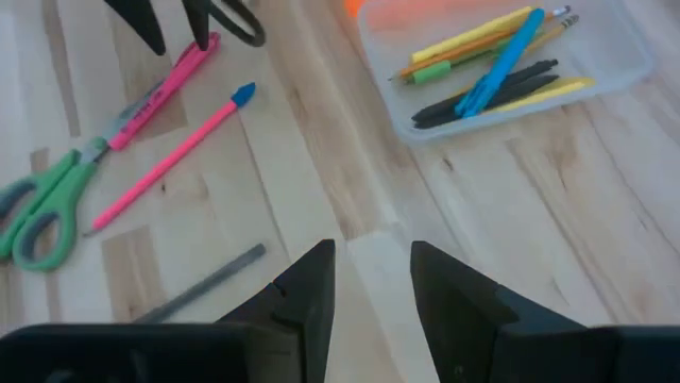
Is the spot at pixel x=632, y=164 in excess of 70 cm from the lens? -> No
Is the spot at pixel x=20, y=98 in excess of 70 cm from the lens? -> No
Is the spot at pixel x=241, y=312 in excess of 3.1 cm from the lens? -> Yes
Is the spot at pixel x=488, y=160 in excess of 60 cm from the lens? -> No
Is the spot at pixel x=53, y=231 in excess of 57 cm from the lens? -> No
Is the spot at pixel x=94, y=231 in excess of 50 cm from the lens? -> No
